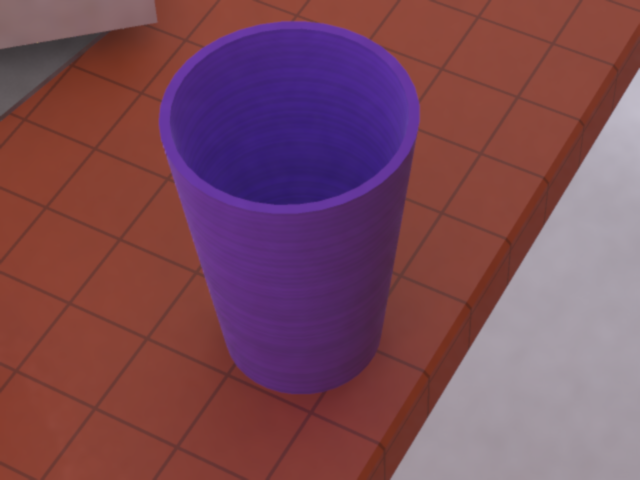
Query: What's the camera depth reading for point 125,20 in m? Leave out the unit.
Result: 0.628
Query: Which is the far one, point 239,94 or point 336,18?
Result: point 336,18
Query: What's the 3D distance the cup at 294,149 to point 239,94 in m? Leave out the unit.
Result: 0.031
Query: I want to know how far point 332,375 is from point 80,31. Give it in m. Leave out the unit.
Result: 0.171
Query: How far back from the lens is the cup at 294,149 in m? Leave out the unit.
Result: 0.537
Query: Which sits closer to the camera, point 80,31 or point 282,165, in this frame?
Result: point 282,165
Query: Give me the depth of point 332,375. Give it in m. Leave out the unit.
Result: 0.540
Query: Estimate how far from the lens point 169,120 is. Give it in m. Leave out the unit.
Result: 0.483
